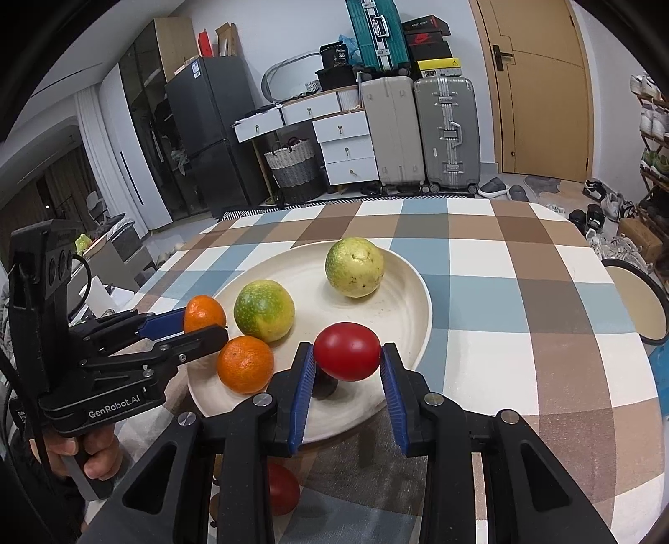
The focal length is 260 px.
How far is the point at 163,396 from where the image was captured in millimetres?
107

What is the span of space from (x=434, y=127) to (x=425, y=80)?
298 mm

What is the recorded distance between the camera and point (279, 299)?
183 millimetres

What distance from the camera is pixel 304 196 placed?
1.749 m

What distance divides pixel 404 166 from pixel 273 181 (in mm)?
1070

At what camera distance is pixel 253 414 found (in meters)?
0.068

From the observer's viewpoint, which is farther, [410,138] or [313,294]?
[410,138]

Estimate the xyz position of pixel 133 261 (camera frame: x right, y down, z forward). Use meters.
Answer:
(-1.438, -0.190, 1.277)

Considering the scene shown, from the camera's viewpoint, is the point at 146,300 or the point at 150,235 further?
the point at 150,235

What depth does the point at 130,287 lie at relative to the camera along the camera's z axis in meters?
0.977

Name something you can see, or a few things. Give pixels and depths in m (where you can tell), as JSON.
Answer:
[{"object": "cream plate", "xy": [402, 318], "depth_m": 0.191}, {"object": "red tomato-like fruit", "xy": [347, 352], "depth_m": 0.108}, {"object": "round stool", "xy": [636, 301]}]

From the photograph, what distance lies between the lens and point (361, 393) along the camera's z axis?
152 millimetres

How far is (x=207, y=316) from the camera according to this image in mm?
165

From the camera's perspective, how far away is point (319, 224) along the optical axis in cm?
36.1

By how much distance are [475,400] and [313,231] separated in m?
0.292

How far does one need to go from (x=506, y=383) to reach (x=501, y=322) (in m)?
0.053

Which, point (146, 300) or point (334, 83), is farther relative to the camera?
point (334, 83)

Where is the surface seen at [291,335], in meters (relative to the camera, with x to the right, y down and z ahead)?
(-0.046, 0.037, 0.204)
